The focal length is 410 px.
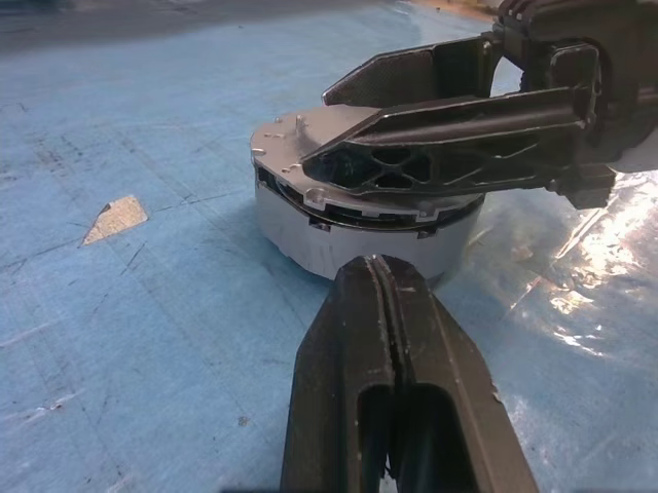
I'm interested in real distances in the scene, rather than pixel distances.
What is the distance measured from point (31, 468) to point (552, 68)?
6.86 inches

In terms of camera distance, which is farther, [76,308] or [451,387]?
[76,308]

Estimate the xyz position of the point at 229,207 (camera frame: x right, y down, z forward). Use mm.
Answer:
(-48, -19, 194)

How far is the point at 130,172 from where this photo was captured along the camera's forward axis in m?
0.21

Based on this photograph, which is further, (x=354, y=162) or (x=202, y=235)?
(x=202, y=235)

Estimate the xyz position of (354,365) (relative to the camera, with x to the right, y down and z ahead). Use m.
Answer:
(0.004, 0.017, 0.060)

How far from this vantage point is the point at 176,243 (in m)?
0.17

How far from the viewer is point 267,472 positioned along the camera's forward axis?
4.09 inches

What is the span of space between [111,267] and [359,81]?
0.13 m

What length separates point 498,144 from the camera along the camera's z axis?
108mm

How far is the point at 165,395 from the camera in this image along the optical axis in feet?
0.39

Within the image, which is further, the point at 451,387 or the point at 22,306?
the point at 22,306

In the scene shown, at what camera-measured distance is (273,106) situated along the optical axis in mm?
297

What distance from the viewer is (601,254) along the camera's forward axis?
0.19 meters

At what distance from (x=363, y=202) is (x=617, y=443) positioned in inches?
4.21

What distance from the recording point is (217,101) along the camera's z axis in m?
0.30

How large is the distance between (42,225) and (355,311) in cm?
16.8

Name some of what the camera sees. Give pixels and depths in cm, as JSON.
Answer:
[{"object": "motor housing", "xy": [350, 231], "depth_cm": 13.5}]
